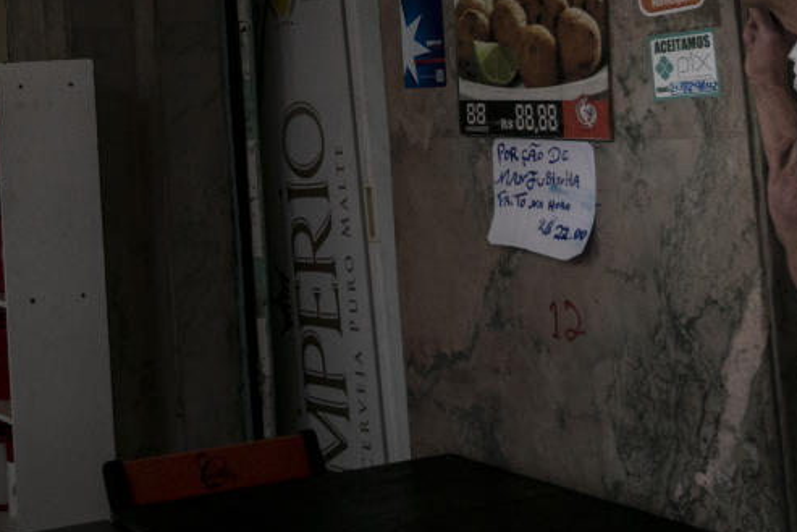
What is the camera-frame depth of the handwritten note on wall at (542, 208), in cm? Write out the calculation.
Edge pixels: (552, 140), (552, 259)
Physical size across the view ≈ 23.0 cm
Size in the image = 259 - 140 = 119 px
Focal length ≈ 1440 px
Depth = focal length * physical size / size in the image = 1440 * 23.0 / 119 = 278.3 cm
